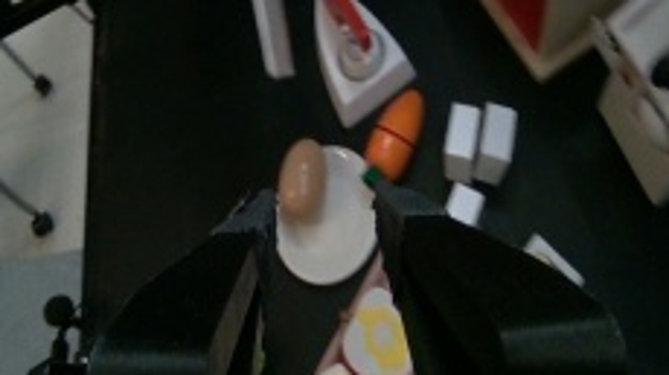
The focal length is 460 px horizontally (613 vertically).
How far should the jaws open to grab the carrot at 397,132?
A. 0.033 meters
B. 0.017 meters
A
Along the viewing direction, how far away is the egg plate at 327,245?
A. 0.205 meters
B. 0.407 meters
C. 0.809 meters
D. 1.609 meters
B
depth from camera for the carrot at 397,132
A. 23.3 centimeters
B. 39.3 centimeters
B
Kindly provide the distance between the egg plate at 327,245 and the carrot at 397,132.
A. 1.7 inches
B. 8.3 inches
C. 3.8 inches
C
